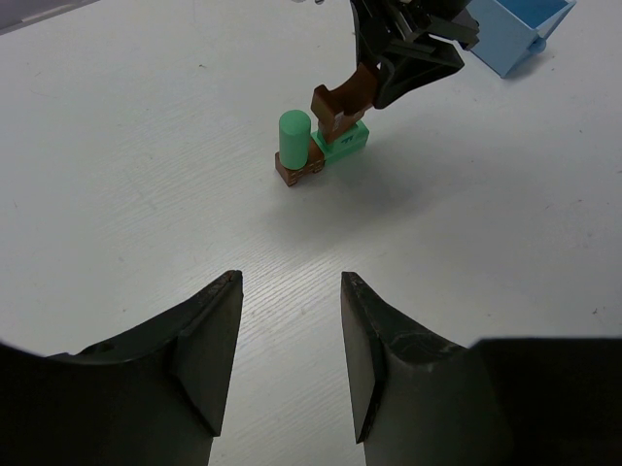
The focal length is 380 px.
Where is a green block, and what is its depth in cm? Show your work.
Pixel: (353, 141)
Edges: (320, 149), (366, 127)
Size in pixels = √((366 − 320)² + (149 − 127)²) = 51 px
Actual size ≈ 5.3 cm
Depth = focal length × actual size / size in pixels = 380 × 5.3 / 51 = 39.5 cm
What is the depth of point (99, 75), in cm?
46.1
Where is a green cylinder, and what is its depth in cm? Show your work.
Pixel: (294, 121)
Edges: (279, 139), (309, 139)
Size in pixels = 309 − 279 = 30 px
Actual size ≈ 2.8 cm
Depth = focal length × actual size / size in pixels = 380 × 2.8 / 30 = 35.5 cm
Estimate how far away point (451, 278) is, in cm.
39.3
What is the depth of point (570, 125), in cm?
46.9
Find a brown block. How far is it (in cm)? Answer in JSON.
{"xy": [314, 165], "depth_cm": 40.8}
